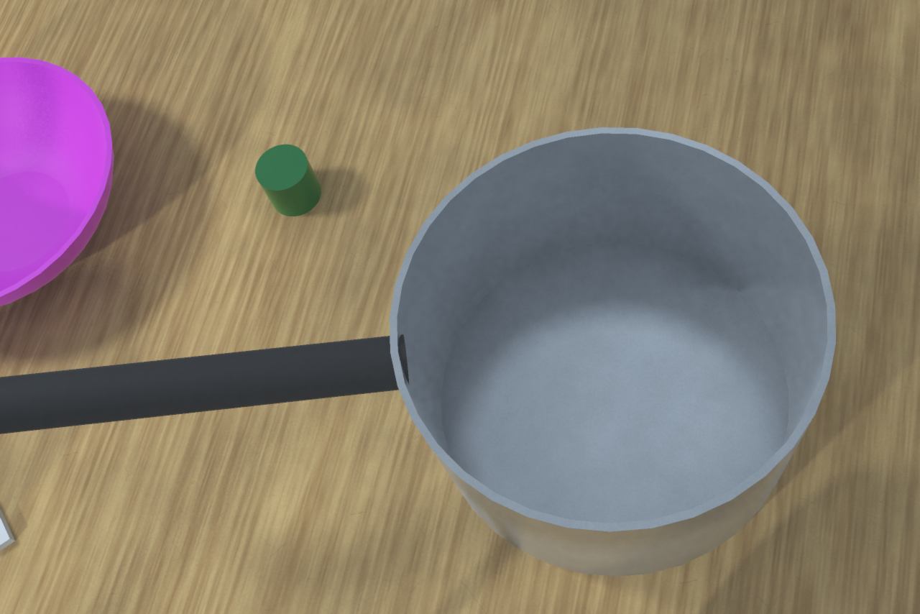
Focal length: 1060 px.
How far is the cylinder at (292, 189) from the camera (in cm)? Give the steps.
Actual span ≈ 3.8 cm
Endpoints: (271, 147), (304, 213)
Span in the image = √((304 - 271)² + (213 - 147)²) = 74 px
Distance from the camera = focal length · actual span / span in the image = 1060 · 3.8 / 74 = 54.4 cm
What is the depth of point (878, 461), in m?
0.463
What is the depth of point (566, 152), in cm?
45.3
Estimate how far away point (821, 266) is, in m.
0.403
